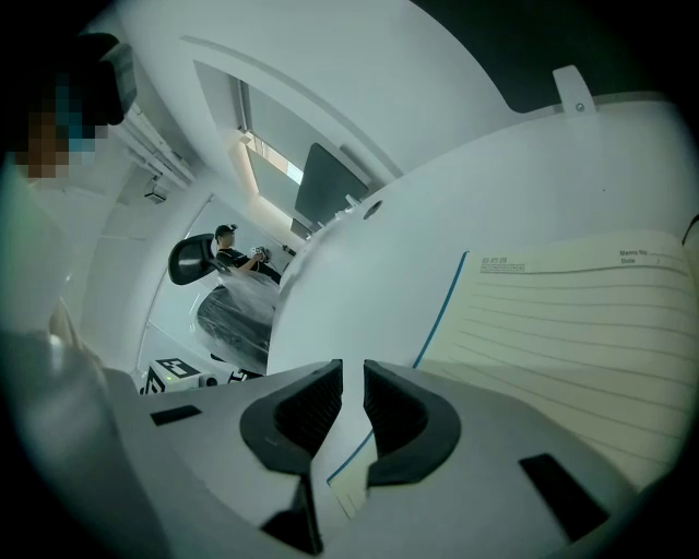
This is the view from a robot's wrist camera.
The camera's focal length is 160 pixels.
Point (274,308) has a depth from the camera of 0.761 meters.
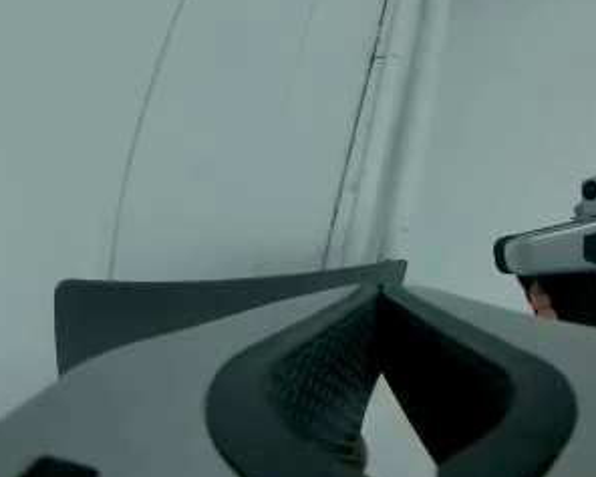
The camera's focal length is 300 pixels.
Point (494,339) has a depth from the camera of 0.065 meters.
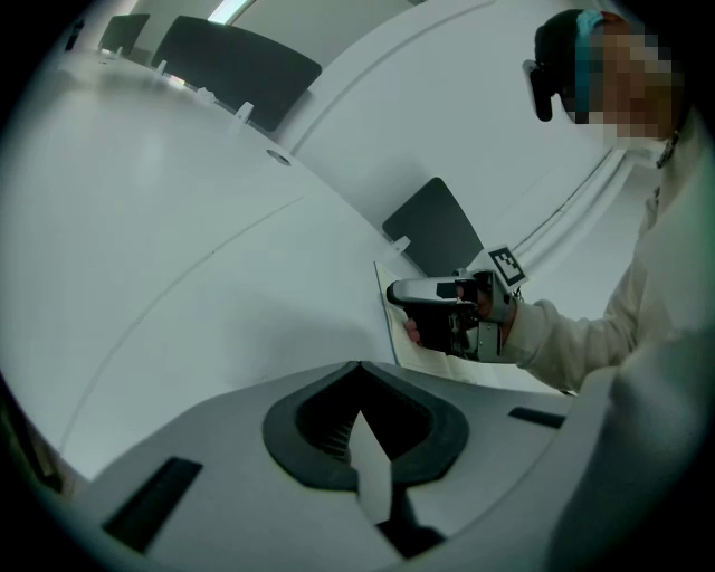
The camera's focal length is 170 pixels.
Point (221,329) has a depth from the camera of 0.093 meters.
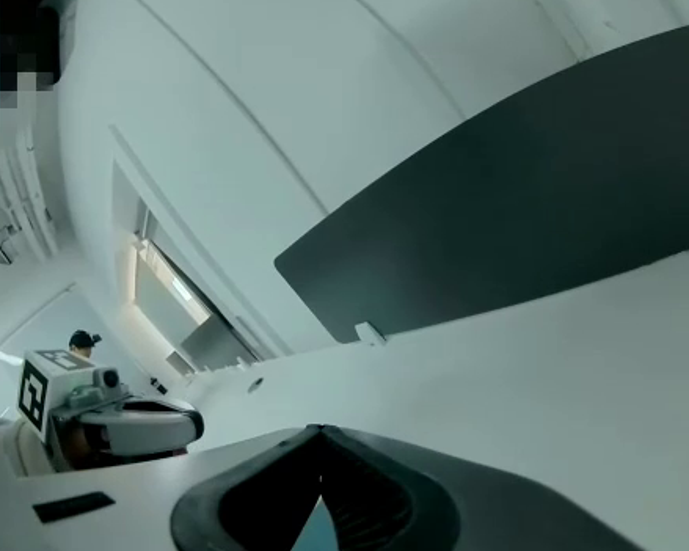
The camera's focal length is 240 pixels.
Point (520,259) has a depth from the camera of 0.280 meters.
